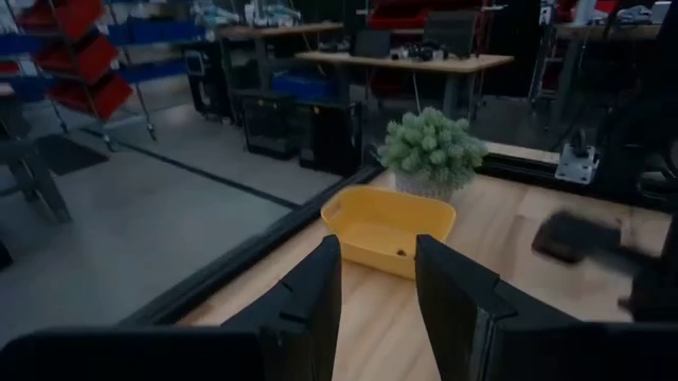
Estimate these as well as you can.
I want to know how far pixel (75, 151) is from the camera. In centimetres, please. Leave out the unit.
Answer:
334
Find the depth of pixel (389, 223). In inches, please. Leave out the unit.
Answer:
19
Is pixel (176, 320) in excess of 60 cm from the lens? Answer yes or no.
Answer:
no
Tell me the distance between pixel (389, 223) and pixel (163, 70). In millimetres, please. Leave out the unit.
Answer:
4732
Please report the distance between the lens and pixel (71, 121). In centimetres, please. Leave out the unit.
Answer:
389
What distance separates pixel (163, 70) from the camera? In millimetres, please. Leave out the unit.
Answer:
4295
